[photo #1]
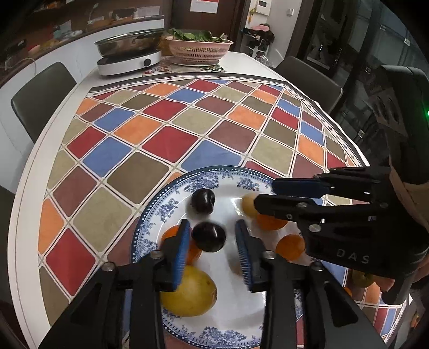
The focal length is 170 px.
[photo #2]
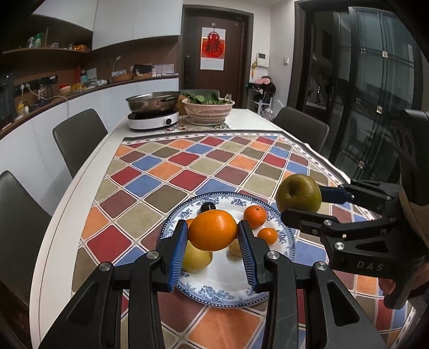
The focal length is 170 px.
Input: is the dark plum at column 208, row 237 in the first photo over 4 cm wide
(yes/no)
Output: No.
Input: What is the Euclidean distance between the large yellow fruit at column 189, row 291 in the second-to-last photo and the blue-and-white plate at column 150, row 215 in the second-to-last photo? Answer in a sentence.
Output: Going straight from the large yellow fruit at column 189, row 291 in the second-to-last photo to the blue-and-white plate at column 150, row 215 in the second-to-last photo covers 9.4 cm.
